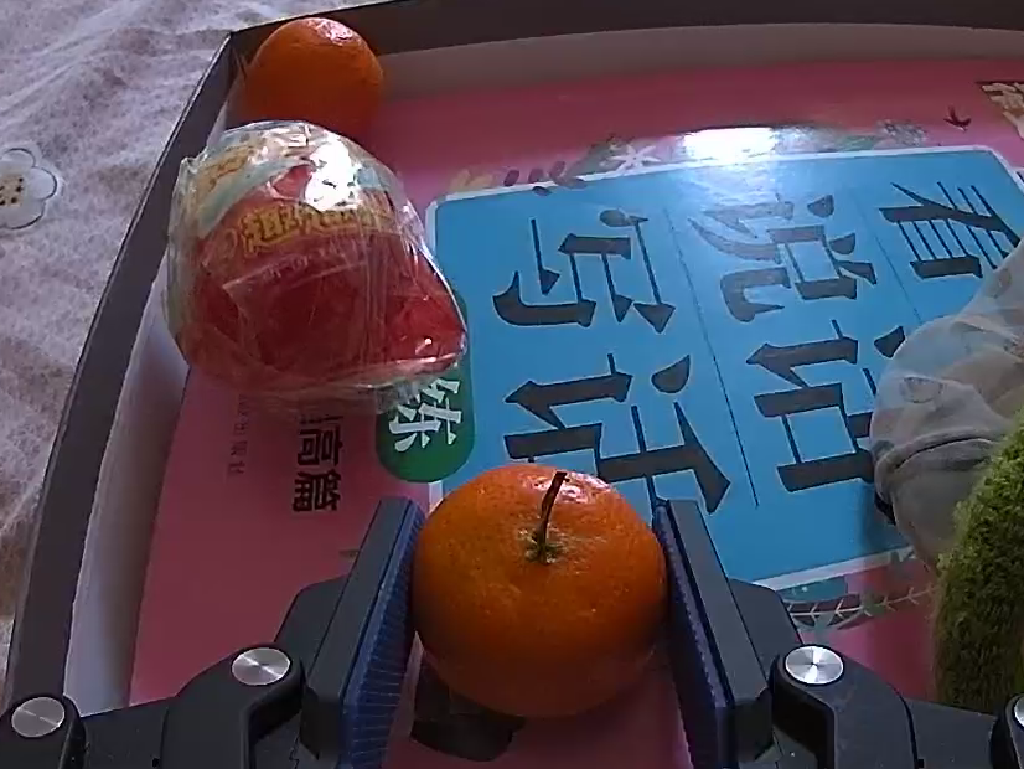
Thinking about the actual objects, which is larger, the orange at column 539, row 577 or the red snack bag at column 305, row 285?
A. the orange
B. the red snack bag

B

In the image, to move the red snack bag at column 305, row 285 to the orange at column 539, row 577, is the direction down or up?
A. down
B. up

A

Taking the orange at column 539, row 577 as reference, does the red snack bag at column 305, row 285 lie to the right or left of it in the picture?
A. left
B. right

A

